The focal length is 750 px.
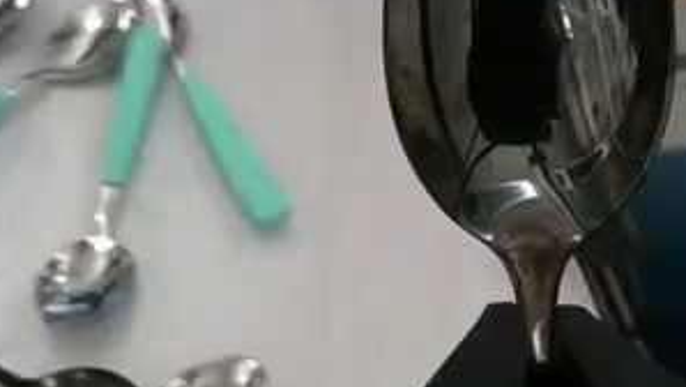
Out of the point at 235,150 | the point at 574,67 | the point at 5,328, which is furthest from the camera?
the point at 235,150

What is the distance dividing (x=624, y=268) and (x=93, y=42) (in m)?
0.318

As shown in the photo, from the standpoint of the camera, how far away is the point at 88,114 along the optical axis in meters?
0.422

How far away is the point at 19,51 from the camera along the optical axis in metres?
0.441

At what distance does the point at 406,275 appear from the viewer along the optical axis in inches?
14.89

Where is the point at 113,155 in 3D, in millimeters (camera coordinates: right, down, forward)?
(-111, -19, 395)

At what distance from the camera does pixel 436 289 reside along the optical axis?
1.230 ft

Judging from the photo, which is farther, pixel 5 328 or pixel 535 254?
pixel 5 328

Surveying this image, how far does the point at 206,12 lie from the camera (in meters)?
0.480

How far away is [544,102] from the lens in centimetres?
9.8

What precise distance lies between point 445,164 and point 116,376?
245 mm

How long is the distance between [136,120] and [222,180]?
0.175ft

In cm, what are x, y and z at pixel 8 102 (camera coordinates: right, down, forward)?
(-16.9, -4.6, 41.7)

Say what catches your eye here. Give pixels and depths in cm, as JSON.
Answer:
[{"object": "black-bowled spoon", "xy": [528, 8], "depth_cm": 9.7}]

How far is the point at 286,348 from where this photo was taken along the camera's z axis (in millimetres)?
348

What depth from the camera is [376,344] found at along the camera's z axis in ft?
1.158

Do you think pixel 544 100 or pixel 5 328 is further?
pixel 5 328
